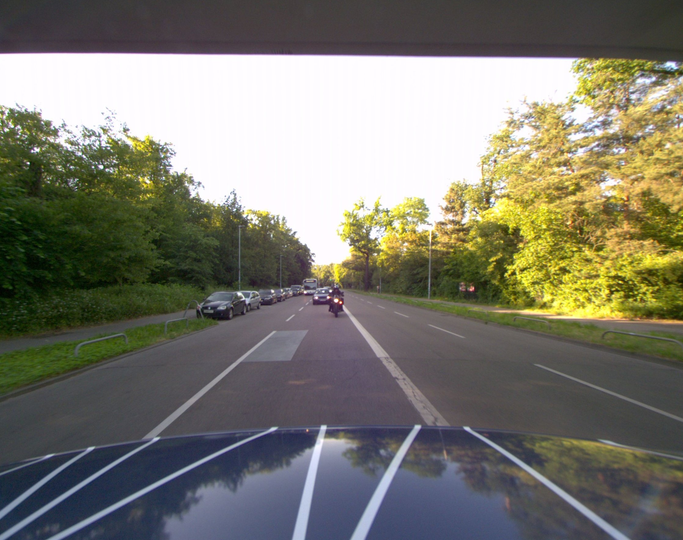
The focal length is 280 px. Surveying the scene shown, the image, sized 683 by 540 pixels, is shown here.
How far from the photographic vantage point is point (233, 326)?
1244 centimetres

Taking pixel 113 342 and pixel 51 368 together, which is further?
pixel 113 342

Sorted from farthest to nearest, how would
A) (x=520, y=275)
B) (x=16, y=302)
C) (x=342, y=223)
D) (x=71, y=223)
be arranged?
(x=342, y=223) > (x=520, y=275) > (x=71, y=223) > (x=16, y=302)

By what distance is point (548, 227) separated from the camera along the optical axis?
16.0 metres

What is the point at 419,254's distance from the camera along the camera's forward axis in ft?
130

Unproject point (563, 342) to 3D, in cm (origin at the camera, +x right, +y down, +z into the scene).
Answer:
(699, 233, 917)

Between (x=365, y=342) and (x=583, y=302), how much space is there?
13071 mm

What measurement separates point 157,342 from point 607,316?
62.4 ft

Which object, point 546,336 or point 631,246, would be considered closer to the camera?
point 546,336

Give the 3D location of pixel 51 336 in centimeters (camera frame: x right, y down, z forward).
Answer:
(-998, 228, 882)

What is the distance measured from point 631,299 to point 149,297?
2527 cm

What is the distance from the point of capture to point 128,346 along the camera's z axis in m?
7.51

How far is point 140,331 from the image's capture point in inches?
379

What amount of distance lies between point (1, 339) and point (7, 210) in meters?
3.85

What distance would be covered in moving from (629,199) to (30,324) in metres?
26.9

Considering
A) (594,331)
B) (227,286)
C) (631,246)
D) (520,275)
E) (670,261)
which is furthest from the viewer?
(227,286)

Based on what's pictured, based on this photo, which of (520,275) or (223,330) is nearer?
(223,330)

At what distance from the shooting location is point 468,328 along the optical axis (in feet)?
42.4

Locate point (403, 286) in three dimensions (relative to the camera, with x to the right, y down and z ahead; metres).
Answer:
(8.65, 2.40, 40.29)

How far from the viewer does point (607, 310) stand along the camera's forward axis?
13.6 metres

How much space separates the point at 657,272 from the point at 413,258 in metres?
24.4

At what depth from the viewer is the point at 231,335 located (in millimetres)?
9907

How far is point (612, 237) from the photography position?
15.0 metres
